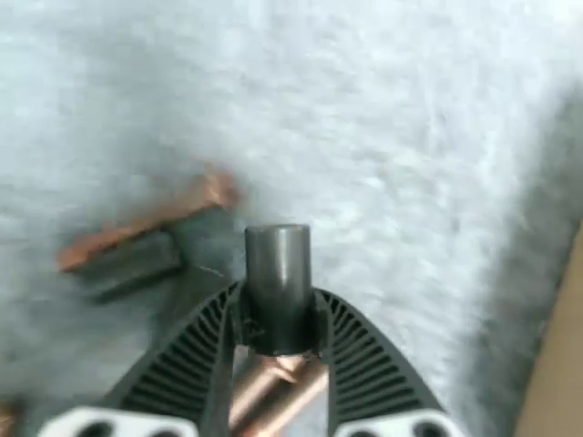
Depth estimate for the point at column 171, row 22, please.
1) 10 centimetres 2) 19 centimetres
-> 2
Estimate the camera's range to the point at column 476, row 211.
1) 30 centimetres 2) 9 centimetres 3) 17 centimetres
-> 3
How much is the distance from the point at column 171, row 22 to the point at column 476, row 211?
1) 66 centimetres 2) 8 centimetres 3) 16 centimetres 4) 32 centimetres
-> 3
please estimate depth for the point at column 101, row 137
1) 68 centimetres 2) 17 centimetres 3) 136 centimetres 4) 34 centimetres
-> 2
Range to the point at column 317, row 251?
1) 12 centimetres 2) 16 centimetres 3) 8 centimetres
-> 2
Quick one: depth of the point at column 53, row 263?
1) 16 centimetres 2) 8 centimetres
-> 1
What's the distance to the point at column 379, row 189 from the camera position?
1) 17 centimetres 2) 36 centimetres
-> 1
